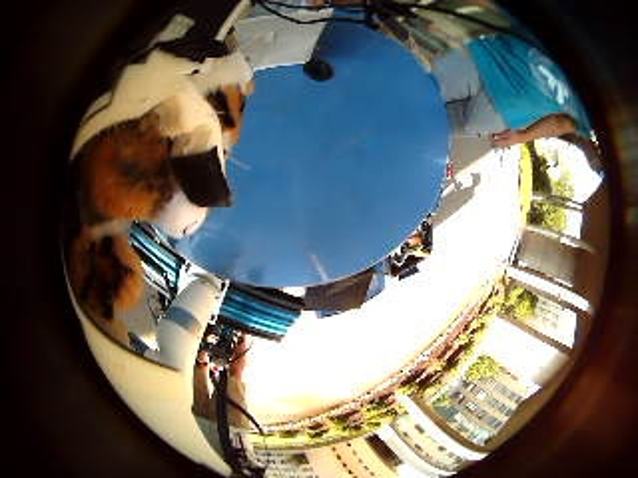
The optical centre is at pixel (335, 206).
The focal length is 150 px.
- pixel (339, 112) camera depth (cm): 30.2
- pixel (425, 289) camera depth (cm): 182.1
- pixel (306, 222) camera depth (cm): 32.7
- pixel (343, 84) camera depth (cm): 28.8
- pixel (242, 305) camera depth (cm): 34.3
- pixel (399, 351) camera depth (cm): 198.9
